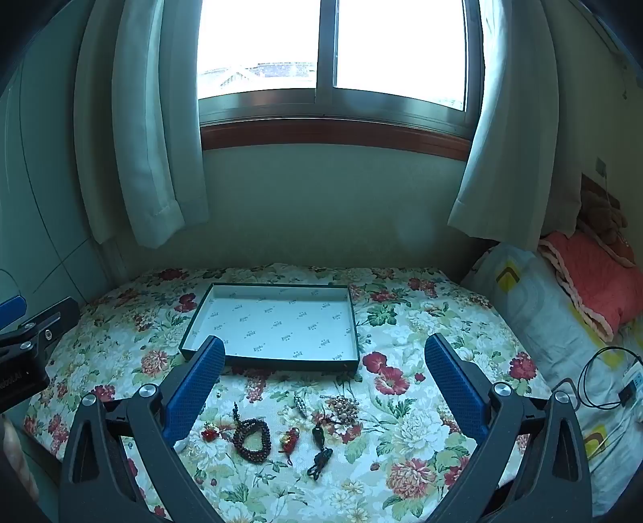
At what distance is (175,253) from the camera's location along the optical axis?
2.373ft

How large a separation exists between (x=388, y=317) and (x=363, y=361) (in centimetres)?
13.8

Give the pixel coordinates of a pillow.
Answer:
(601,283)

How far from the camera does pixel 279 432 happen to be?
0.31 metres

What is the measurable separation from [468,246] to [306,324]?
0.68m

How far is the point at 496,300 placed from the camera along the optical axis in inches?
24.21

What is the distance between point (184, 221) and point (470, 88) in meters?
1.01

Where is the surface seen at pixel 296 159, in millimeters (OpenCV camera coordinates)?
(-74, -298, 620)

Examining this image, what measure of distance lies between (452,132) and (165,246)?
3.435 feet

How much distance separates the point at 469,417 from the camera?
68mm

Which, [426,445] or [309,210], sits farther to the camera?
[309,210]

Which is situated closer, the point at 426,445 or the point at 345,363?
the point at 426,445

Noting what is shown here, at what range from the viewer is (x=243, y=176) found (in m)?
0.63

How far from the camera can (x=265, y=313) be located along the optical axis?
1.733 feet

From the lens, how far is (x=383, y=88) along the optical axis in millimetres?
619

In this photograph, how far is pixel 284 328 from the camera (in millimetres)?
492

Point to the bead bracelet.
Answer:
(252,439)

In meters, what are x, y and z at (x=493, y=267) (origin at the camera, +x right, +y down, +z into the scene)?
(0.540, -0.006, 0.653)

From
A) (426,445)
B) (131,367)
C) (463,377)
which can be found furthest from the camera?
(131,367)
